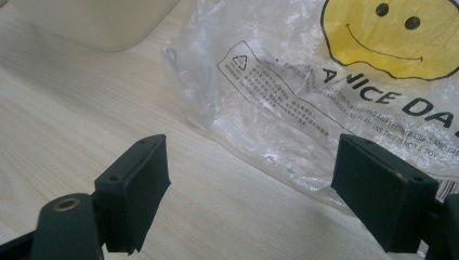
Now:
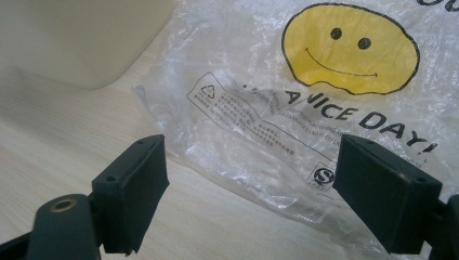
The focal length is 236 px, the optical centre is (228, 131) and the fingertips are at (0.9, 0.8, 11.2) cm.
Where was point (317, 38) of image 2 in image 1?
[360, 14]
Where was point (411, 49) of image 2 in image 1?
out of view
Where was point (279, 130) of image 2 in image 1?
[315, 109]
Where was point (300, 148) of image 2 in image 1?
[335, 130]
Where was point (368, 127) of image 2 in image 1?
[412, 113]
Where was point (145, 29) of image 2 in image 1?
out of view
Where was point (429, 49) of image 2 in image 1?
out of view
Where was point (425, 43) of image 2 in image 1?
out of view
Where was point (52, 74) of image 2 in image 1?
[70, 32]
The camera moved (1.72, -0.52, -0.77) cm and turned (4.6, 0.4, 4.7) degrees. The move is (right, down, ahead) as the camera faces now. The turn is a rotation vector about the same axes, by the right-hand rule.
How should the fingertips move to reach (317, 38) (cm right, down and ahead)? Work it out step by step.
In image 1: (360, 14)
Lens distortion: small
Without the rotation = (360, 14) rotated by (-4.6, -0.4, -4.7) degrees = (344, 27)
Disparity in x = 344 - 317 = 27 px
Pixels from centre = 344 - 228 = 116 px
Depth = (focal length * move right - pixels from centre * move ahead) / disparity = (236 * 1.72 - 116 * (-0.77)) / 27 = (405.92 - (-89.32)) / 27 = 495.24 / 27 = 18.3 cm
Right of the camera = (x - centre x) * depth / focal length = (317 - 228) * 18.3 / 236 = 6.9 cm
Down from the camera = (y - centre y) * depth / focal length = (38 - 131) * 18.3 / 236 = -7.2 cm
From the fingertips = (right, down, depth) - fingertips = (6.9, -7.2, 18.3) - (0.9, 0.8, 11.2) = (6.0, -8.0, 7.1) cm
Between the fingers? no
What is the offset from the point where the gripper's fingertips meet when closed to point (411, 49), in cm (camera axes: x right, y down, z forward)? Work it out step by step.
In image 1: out of view, so can't triangulate
Depth by eye: about 15.8 cm
Right of the camera = (x - centre x) * depth / focal length = (411 - 228) * 15.8 / 236 = 12.3 cm
Down from the camera = (y - centre y) * depth / focal length = (49 - 131) * 15.8 / 236 = -5.5 cm
From the fingertips = (right, down, depth) - fingertips = (12.3, -5.5, 15.8) - (0.9, 0.8, 11.2) = (11.4, -6.3, 4.6) cm
Between the fingers? no
